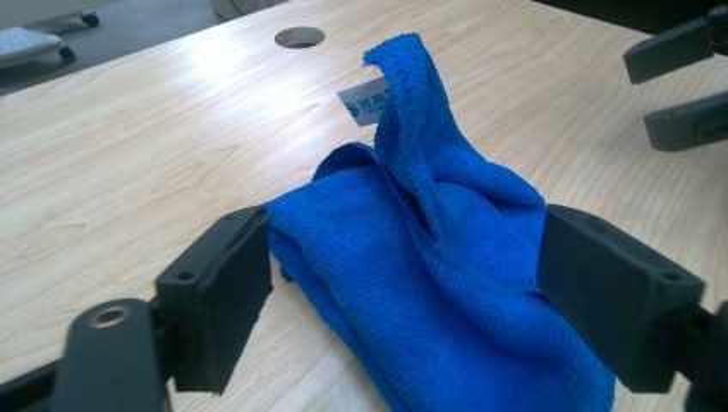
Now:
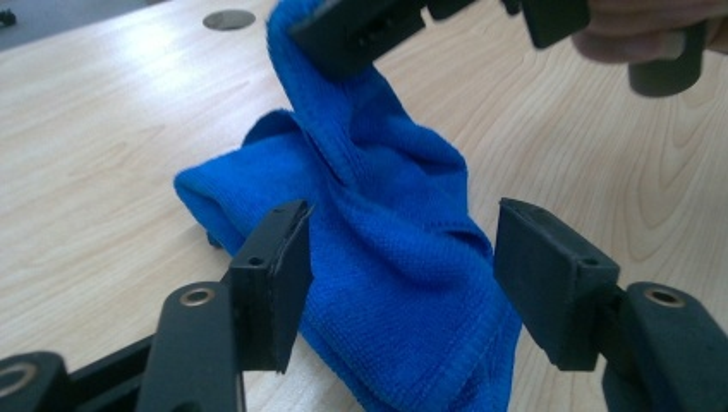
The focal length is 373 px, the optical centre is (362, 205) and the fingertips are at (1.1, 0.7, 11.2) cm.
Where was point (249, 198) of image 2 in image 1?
[329, 241]
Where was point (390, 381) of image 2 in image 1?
out of view
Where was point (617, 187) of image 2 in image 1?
[718, 242]
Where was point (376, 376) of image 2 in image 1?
out of view
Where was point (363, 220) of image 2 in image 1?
[450, 277]
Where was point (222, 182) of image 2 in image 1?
[301, 221]
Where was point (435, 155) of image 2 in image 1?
[512, 194]
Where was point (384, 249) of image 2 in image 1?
[473, 313]
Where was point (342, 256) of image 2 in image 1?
[422, 312]
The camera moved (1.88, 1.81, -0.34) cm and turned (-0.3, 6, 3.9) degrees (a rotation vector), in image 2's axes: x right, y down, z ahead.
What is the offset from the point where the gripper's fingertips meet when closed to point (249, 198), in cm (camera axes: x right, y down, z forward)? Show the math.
In image 1: (329, 241)
Lens distortion: small
Corrected for the turn = (329, 241) rotated by (0.3, -6, -3.9) degrees = (292, 243)
Parallax in y = 243 − 198 = 45 px
Pixels from centre = 243 − 205 = 38 px
Depth = (focal length × move down − pixels from centre × move ahead) / parallax = (373 × 1.81 − 38 × (-0.34)) / 45 = (675.13 − (-12.92)) / 45 = 688.05 / 45 = 15.3 cm
Right of the camera = (x − centre x) × depth / focal length = (249 − 362) × 15.3 / 373 = -4.6 cm
Down from the camera = (y − centre y) × depth / focal length = (198 − 205) × 15.3 / 373 = -0.3 cm
From the fingertips = (right, down, depth) − fingertips = (-4.6, -0.3, 15.3) − (1.1, 0.7, 11.2) = (-5.7, -1.0, 4.1) cm
Between the fingers? no
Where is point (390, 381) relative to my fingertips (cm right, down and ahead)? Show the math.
In image 1: out of view, so can't triangulate
Estimated depth ≈ 11.5 cm
Right of the camera = (x − centre x) × depth / focal length = (390 − 362) × 11.5 / 373 = 0.9 cm
Down from the camera = (y − centre y) × depth / focal length = (381 − 205) × 11.5 / 373 = 5.4 cm
From the fingertips = (right, down, depth) − fingertips = (0.9, 5.4, 11.5) − (1.1, 0.7, 11.2) = (-0.2, 4.7, 0.3) cm
Between the fingers? no
